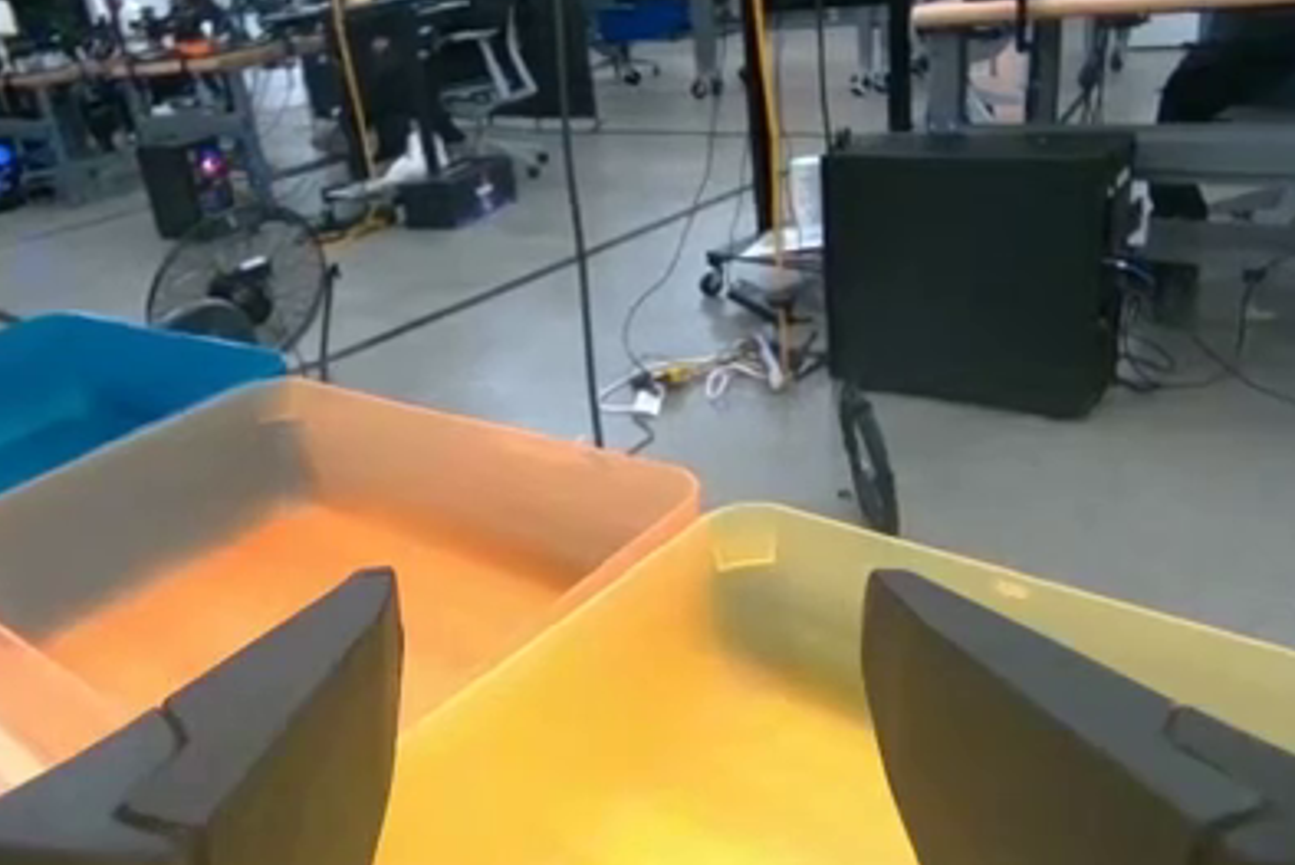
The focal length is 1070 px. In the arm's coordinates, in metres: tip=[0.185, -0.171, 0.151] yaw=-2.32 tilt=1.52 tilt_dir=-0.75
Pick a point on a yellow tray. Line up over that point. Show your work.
Yellow tray: pixel (649, 860)
Where the gripper would land: below the image
Error right in the image ≈ 0.001 m
Error up in the image ≈ 0.133 m
Image right, in the arm's axes = (cos(yaw), sin(yaw)) = (cos(-2.32), sin(-2.32)) = (-0.681, -0.732)
Image up, in the arm's axes = (-sin(yaw), cos(yaw)) = (0.732, -0.681)
Move = error right * image right + error up * image up = 0.001 * (-0.681, -0.732) + 0.133 * (0.732, -0.681) = (0.097, -0.091) m
Target = tip + move = (0.185, -0.171) + (0.097, -0.091) = (0.282, -0.262) m
Length of the move = sqrt(0.097^2 + (-0.091)^2) = 0.133 m
Lined up before moving (within 0.02 m)? 0.133 >= 0.02, so no
